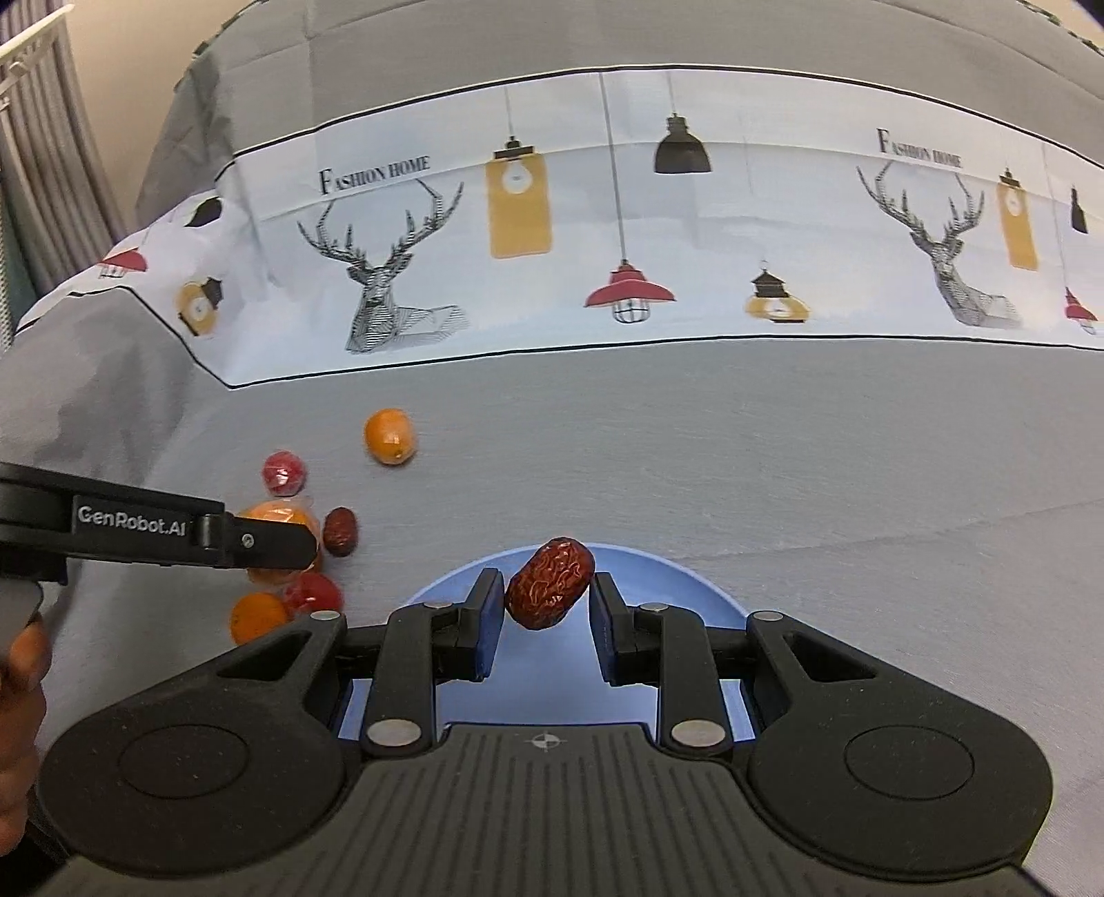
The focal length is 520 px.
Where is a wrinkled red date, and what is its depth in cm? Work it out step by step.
Position in the image: (550, 582)
Edges: (516, 621), (585, 546)
Apparent size = sqrt((585 - 516)**2 + (621 - 546)**2) = 102 px
True size ~ 3.0 cm
Depth = focal length * true size / apparent size = 520 * 3.0 / 102 = 15.3 cm
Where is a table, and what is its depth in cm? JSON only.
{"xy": [760, 448], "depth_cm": 31.3}
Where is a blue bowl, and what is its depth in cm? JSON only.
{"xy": [691, 587], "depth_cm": 22.6}
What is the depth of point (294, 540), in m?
0.184
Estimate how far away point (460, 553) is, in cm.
28.8
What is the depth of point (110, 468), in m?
0.323
